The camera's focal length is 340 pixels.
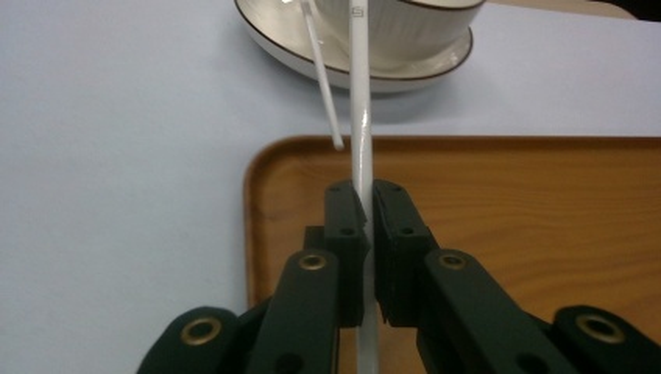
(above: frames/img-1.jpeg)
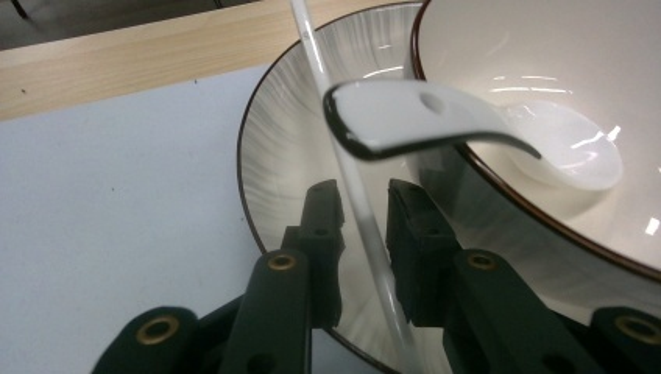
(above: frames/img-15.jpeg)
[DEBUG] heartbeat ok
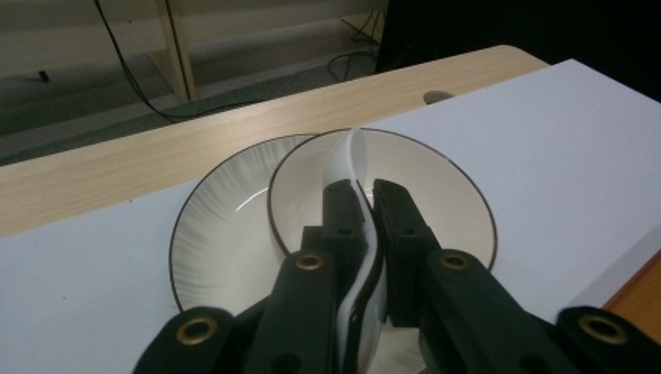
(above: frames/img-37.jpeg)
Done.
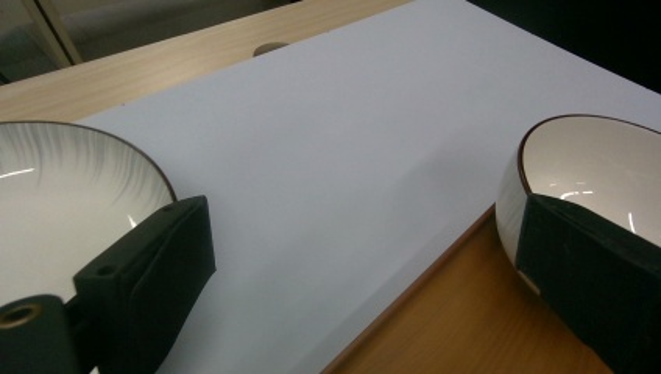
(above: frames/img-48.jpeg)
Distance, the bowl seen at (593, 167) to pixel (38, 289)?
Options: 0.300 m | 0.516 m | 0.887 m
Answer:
0.300 m
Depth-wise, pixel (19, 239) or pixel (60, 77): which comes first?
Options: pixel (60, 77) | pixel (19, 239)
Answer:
pixel (19, 239)
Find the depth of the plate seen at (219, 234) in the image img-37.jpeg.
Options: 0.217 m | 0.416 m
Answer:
0.217 m
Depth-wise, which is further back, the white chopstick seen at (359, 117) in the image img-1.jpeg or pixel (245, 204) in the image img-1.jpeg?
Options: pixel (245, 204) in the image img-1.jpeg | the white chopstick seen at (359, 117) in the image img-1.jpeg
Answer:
pixel (245, 204) in the image img-1.jpeg
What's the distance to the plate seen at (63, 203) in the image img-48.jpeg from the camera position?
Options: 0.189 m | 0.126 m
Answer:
0.189 m
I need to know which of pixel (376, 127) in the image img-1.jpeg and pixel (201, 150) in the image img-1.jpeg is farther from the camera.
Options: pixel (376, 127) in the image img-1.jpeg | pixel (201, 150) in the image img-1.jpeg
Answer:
pixel (376, 127) in the image img-1.jpeg
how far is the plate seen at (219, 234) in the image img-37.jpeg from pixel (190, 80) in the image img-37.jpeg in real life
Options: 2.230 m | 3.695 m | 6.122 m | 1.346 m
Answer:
1.346 m
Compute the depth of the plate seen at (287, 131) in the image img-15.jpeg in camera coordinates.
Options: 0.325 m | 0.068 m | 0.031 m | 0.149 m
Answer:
0.149 m
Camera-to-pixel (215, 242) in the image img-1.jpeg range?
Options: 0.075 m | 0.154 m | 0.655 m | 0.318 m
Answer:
0.154 m
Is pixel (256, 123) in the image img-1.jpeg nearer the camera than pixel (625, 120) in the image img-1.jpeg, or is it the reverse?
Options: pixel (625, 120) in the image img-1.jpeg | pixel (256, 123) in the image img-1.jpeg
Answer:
pixel (256, 123) in the image img-1.jpeg
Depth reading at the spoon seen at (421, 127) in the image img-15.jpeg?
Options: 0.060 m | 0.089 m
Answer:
0.060 m
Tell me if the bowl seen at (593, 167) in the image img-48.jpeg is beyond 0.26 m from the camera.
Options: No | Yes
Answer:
No
